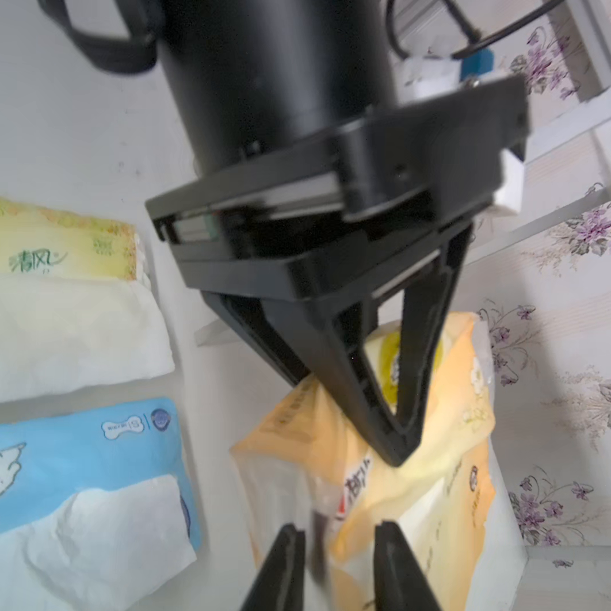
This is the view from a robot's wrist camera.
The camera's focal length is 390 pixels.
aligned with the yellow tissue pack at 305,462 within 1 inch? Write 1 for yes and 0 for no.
1
